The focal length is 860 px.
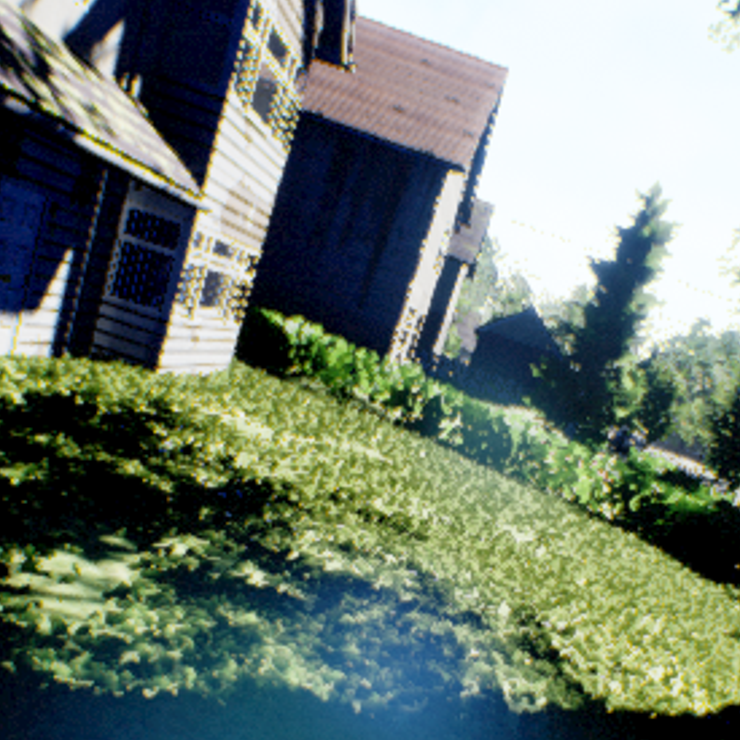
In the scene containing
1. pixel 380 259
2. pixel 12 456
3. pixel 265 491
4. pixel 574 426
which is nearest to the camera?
pixel 12 456

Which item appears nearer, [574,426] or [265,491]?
[265,491]

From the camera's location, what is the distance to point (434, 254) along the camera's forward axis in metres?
31.7

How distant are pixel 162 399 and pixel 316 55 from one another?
9.21 metres

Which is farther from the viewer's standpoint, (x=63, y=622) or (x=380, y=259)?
(x=380, y=259)

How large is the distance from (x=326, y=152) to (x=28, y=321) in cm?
1615

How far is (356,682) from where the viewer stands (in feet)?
19.3

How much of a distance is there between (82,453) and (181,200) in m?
5.22

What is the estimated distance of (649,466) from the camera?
33121mm

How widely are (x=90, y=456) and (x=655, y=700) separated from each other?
20.7ft

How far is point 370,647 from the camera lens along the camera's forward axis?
21.8 feet

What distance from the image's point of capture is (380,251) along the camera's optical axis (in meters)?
27.3

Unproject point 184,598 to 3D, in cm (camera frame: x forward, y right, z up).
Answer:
(623, -135, -168)

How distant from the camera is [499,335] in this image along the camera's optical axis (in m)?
54.6

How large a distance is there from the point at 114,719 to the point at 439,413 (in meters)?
19.4

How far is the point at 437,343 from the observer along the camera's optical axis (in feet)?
181

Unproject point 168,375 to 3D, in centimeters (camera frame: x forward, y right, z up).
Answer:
(1461, -322, -20)

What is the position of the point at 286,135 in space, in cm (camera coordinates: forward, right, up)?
(1856, -155, 443)

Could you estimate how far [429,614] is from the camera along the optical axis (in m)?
7.75

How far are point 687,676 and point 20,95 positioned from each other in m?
9.59

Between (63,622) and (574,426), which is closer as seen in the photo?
(63,622)

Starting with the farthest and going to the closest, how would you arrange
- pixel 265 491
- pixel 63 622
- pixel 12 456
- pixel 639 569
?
1. pixel 639 569
2. pixel 265 491
3. pixel 12 456
4. pixel 63 622

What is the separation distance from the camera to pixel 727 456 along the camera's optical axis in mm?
31545
